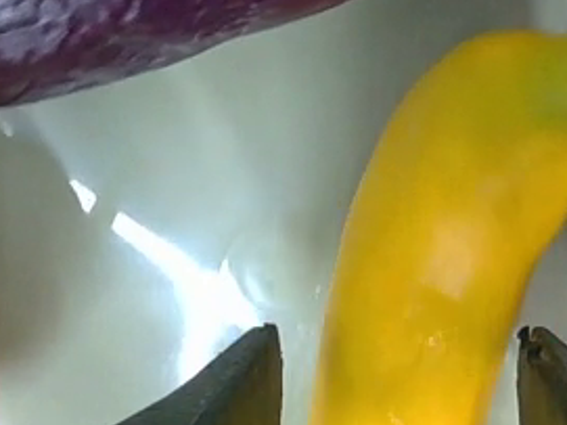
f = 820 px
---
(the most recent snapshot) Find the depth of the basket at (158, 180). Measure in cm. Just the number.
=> 16.9
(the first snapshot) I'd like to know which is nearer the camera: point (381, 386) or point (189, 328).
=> point (381, 386)
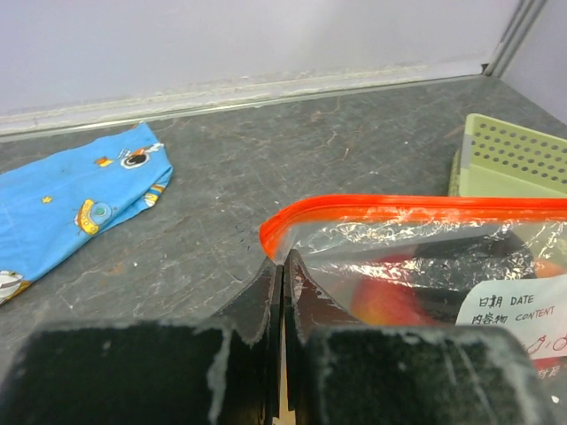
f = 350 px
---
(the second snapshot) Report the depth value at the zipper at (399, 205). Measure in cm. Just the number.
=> 16.3
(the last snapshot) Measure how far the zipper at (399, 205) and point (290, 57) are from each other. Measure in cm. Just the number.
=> 54.0
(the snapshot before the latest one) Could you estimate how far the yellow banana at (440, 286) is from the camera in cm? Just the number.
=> 13.2
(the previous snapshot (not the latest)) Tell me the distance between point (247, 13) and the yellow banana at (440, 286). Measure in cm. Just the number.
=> 5.2
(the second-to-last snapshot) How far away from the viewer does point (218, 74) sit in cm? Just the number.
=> 15.9
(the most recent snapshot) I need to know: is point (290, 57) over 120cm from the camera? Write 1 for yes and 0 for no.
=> 0
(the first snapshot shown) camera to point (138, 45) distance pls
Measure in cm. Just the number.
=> 11.8
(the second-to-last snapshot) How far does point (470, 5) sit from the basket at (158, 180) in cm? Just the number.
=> 7.0
